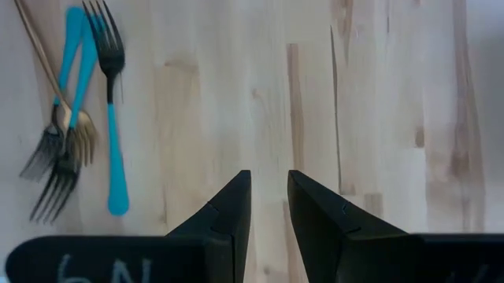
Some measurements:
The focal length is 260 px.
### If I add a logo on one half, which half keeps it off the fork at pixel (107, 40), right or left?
right

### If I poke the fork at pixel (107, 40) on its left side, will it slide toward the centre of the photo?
yes

